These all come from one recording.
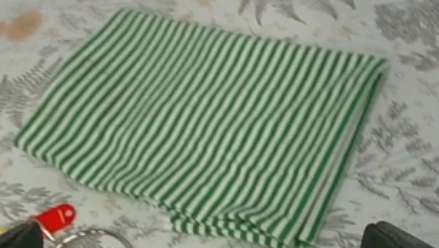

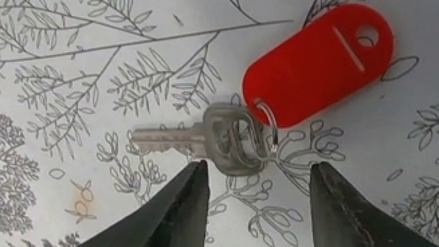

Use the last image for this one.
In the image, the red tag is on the right.
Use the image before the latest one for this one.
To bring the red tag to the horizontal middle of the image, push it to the right.
